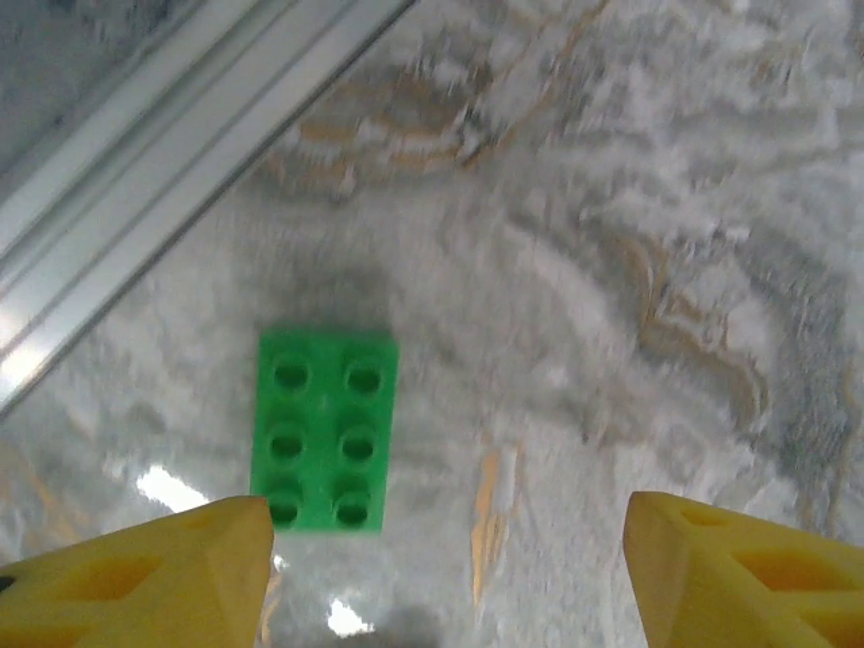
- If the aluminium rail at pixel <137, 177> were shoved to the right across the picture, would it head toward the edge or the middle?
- the middle
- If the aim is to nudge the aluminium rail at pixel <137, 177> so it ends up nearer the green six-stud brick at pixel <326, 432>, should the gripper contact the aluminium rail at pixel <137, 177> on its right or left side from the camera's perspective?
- left
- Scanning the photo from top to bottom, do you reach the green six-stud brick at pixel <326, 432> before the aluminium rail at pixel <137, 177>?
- no
